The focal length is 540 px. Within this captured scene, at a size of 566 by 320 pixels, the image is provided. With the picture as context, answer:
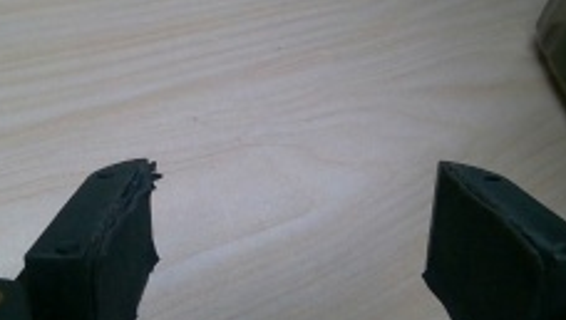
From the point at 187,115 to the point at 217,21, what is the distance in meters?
0.049

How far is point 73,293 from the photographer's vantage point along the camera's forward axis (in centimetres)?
6.9

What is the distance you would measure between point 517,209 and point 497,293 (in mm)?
13

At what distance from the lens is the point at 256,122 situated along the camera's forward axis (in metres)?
0.175

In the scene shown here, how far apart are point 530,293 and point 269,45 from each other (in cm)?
14.5

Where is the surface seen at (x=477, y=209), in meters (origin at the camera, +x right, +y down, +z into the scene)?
(0.030, 0.008, 0.087)

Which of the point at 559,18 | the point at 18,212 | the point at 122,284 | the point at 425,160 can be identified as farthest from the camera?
the point at 559,18

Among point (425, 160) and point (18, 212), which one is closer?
point (18, 212)

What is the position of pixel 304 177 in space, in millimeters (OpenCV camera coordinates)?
(6, 5, 165)

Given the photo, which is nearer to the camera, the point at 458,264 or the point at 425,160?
the point at 458,264

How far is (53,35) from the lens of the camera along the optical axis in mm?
183

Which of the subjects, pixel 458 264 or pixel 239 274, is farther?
pixel 239 274

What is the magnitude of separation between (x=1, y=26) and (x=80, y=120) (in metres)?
0.053

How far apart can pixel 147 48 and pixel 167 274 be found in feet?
0.283

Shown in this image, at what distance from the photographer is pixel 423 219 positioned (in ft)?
0.538

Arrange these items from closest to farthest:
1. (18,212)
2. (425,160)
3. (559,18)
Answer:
(18,212), (425,160), (559,18)

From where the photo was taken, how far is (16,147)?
0.153m

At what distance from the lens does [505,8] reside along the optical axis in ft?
0.791

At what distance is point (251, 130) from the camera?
173 mm

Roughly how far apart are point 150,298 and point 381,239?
0.067m

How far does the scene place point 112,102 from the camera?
0.558 feet

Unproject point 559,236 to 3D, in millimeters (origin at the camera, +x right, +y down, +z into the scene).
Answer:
(37, 10, 75)

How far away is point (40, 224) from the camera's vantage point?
14.0 cm
